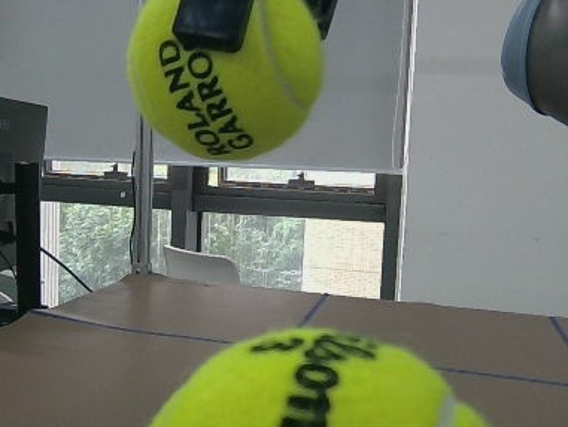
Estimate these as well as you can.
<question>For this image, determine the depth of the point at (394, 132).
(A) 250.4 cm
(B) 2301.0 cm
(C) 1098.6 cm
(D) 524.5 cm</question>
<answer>(A) 250.4 cm</answer>
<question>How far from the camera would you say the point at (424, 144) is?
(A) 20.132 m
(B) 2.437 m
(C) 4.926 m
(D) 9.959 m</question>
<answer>(B) 2.437 m</answer>
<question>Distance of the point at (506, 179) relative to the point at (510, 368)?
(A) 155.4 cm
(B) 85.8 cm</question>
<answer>(A) 155.4 cm</answer>
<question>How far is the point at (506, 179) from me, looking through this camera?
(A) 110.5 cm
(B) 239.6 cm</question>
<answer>(B) 239.6 cm</answer>
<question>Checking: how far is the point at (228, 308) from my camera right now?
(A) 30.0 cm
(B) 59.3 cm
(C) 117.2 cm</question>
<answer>(C) 117.2 cm</answer>
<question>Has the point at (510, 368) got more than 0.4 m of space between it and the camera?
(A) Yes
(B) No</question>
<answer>(A) Yes</answer>
